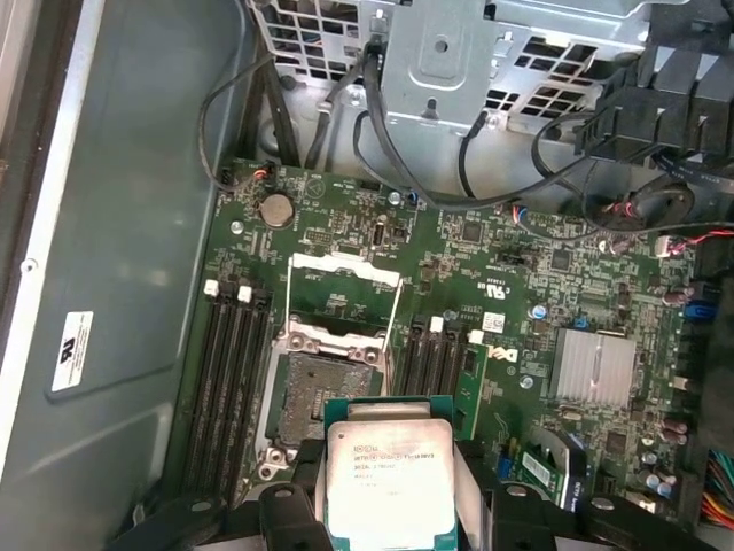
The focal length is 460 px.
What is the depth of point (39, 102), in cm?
13.9
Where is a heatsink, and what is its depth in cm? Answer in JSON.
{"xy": [594, 364], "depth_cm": 27.0}
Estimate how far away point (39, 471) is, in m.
0.17
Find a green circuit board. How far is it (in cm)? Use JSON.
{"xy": [473, 270], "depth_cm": 28.5}
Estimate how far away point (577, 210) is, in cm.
29.7
